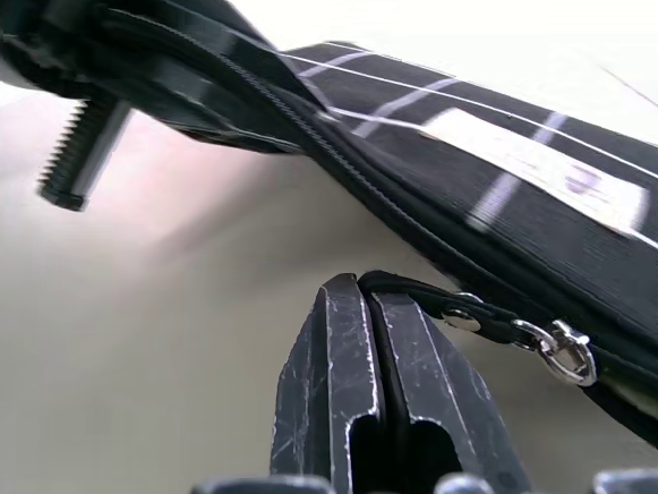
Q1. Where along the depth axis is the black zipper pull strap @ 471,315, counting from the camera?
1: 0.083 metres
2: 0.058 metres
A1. 1

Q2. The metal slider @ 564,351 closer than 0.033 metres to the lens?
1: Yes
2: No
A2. 2

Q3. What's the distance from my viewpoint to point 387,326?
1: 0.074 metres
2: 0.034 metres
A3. 1

